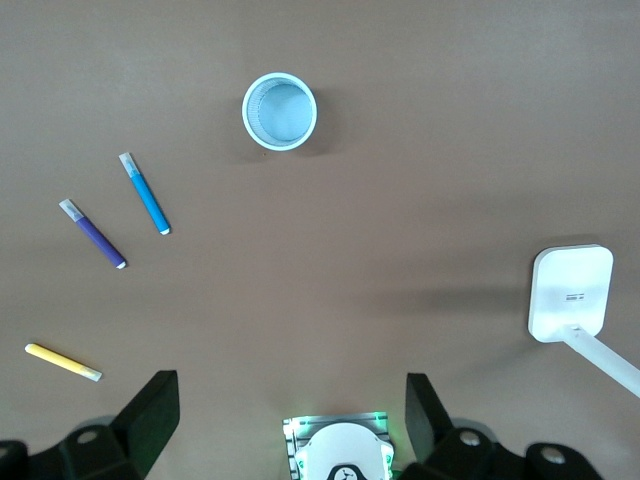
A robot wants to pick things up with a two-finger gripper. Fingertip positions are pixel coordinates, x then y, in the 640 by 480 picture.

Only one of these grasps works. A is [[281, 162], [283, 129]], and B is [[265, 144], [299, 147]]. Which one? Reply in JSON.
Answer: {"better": "A", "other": "too_narrow"}

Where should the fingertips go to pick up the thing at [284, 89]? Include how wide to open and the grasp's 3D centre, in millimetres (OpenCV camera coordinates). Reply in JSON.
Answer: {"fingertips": [[249, 80], [320, 94]], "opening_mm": 90, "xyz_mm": [-47, -193, 484]}

